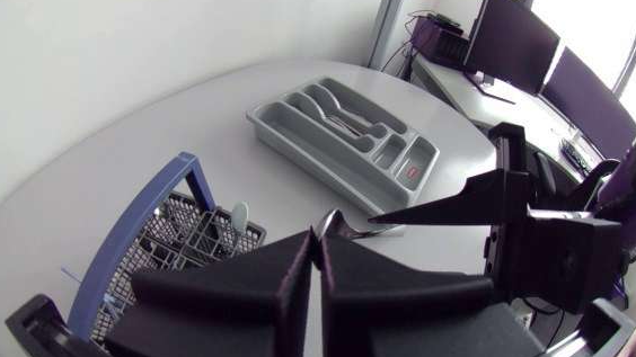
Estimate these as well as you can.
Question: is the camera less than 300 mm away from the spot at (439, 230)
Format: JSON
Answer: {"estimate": false}

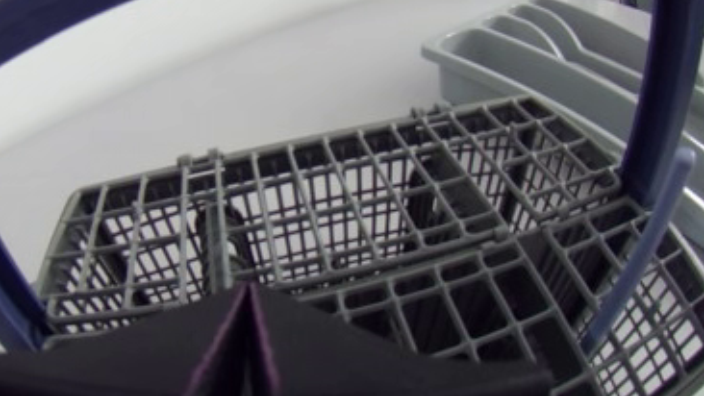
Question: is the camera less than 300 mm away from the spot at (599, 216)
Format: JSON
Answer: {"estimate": true}

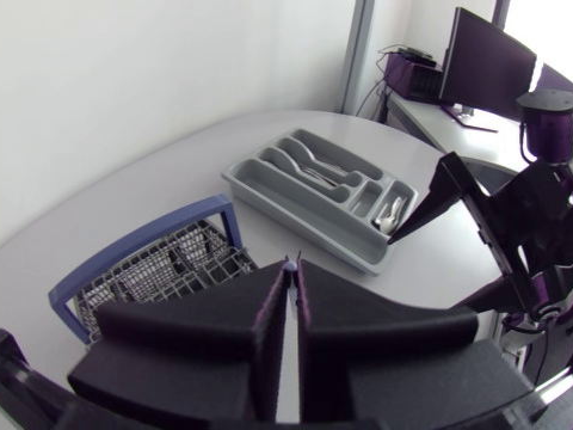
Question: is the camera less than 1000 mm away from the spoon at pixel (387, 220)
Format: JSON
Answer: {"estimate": true}

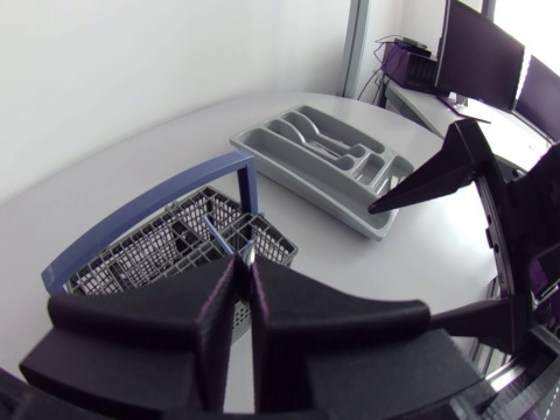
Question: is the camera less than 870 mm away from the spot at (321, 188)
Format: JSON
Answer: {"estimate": true}

